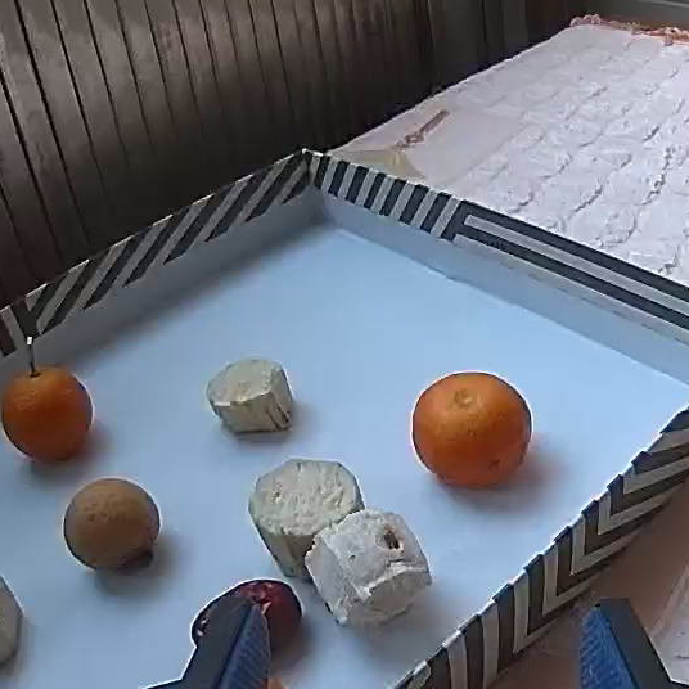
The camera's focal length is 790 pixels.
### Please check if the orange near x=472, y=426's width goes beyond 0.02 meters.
Yes

